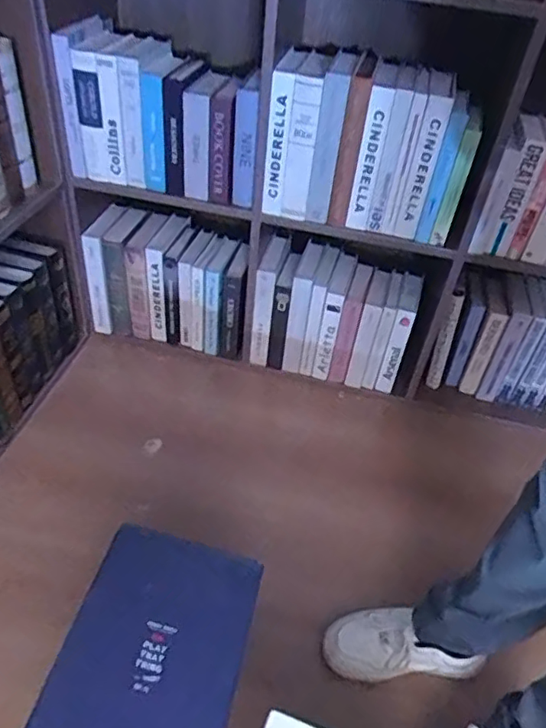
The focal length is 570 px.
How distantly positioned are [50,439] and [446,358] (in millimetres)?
899

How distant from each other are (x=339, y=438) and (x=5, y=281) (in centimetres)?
80.0

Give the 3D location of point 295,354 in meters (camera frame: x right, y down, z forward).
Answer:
(0.053, -0.022, 1.322)

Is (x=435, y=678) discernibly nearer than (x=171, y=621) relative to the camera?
No

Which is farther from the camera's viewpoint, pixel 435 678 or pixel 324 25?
pixel 324 25

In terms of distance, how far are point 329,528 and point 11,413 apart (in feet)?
2.285

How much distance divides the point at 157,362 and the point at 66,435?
10.90 inches

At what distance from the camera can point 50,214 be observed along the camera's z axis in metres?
1.112

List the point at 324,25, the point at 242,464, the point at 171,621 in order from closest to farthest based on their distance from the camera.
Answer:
the point at 171,621
the point at 324,25
the point at 242,464

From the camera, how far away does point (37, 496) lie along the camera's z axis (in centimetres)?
111.7

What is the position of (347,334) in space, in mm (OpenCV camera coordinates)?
(164, -65, 1253)

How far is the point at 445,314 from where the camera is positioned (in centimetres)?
121.1

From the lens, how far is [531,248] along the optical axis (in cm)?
104.2

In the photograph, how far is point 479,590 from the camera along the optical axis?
2.611 feet

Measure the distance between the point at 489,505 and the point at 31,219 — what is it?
1.108 meters

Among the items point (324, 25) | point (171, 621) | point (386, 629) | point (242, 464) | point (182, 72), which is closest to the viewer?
point (171, 621)

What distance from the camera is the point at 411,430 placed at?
1.352m

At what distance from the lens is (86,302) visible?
4.323 ft

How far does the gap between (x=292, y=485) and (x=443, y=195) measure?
67.6cm

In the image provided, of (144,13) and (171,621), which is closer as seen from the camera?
(171,621)

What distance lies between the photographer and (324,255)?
4.207 ft

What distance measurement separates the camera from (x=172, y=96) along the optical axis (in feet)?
3.301

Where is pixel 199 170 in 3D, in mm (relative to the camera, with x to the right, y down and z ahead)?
(-140, -369, 1086)
